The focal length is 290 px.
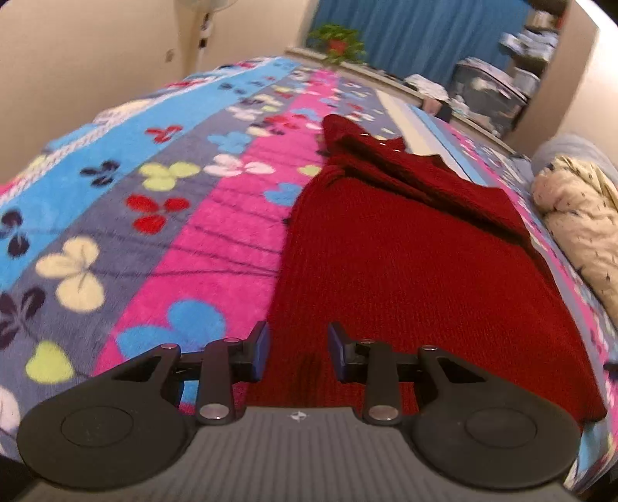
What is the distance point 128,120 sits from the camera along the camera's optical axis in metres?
0.342

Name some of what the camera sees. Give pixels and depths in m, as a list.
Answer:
- striped fleece blanket [154, 185]: 0.255 m
- dark red knit sweater [406, 270]: 0.269 m

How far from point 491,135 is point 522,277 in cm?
206.9

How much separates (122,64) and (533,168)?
86.04 inches

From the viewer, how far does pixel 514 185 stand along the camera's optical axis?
0.949 meters

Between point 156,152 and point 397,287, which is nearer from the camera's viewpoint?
point 397,287

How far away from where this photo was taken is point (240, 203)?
276 mm

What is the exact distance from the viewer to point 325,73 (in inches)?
46.44

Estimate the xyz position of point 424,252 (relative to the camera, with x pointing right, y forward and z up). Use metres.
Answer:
(0.138, 0.301, 0.006)

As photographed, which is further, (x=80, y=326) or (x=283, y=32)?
(x=283, y=32)

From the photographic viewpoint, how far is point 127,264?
185mm

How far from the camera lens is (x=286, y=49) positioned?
1.611 metres

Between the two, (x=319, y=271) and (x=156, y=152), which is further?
(x=156, y=152)

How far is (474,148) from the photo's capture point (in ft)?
3.748

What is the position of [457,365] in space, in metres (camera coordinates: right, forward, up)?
(0.051, 0.080, -0.035)

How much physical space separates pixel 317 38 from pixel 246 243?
2.159 metres

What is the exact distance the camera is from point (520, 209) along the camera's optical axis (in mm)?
715

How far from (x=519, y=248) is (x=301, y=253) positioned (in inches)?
16.90
